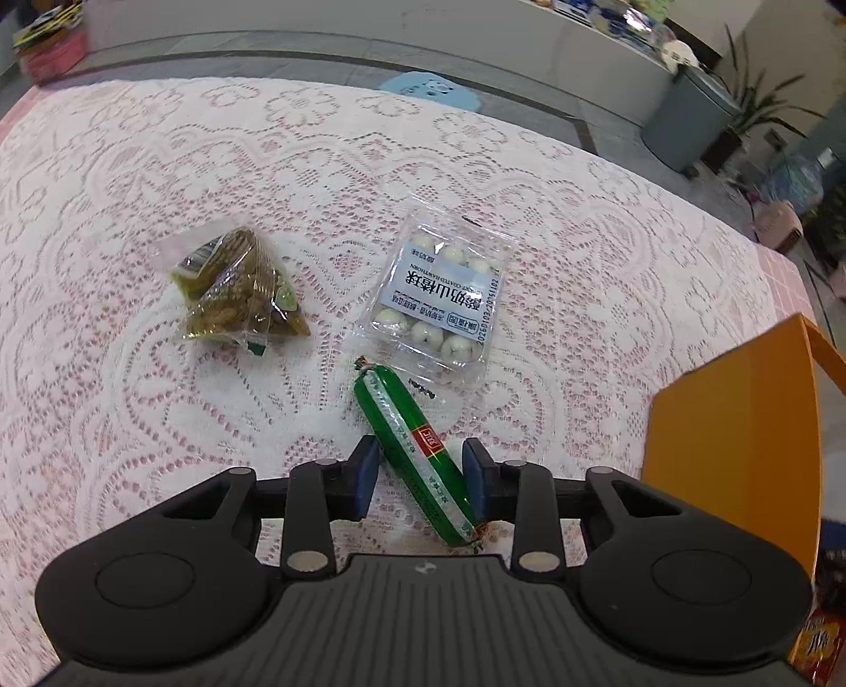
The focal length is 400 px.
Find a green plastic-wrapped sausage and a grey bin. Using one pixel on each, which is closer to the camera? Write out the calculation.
Green plastic-wrapped sausage: pixel (412, 447), depth ≈ 14.5 cm
Grey bin: pixel (697, 108), depth ≈ 89.6 cm
Depths: 14.5 < 89.6
Closer: green plastic-wrapped sausage
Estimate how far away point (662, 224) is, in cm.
27.6
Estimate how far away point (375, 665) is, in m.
0.038
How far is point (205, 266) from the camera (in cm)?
13.8
